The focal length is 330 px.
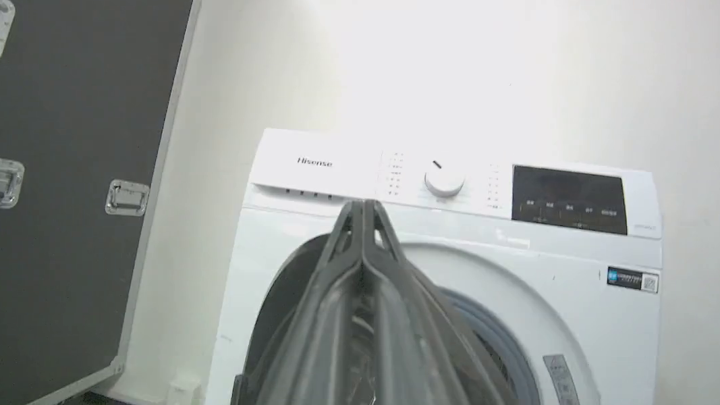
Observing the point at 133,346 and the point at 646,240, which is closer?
the point at 646,240

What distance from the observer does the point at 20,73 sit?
0.651 m

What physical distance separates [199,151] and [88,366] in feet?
2.414

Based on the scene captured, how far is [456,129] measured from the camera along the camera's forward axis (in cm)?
98.1

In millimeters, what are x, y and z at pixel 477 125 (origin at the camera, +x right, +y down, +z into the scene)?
(355, -234, 975)

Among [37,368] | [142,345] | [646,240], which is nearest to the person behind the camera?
[646,240]

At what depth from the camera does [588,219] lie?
43.5 cm

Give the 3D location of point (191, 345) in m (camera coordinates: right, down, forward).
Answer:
(-0.533, 0.453, 1.057)

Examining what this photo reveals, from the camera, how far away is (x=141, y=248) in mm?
1108

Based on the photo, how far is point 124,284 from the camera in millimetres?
1078

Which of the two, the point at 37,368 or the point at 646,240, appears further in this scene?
the point at 37,368

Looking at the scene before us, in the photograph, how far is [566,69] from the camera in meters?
0.947

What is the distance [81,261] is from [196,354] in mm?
429

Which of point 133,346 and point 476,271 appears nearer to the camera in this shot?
point 476,271

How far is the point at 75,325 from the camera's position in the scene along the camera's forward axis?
936mm

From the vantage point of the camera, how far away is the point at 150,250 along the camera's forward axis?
3.613 ft

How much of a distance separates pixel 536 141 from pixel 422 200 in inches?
26.37

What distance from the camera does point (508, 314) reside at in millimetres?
455

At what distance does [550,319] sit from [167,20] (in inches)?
50.67

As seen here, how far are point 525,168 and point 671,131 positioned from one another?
816 mm

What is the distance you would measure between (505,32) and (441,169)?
30.85 inches

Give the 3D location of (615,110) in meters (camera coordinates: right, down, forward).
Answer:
(0.758, -0.273, 0.919)

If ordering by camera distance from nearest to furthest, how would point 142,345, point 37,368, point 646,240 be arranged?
point 646,240 → point 37,368 → point 142,345
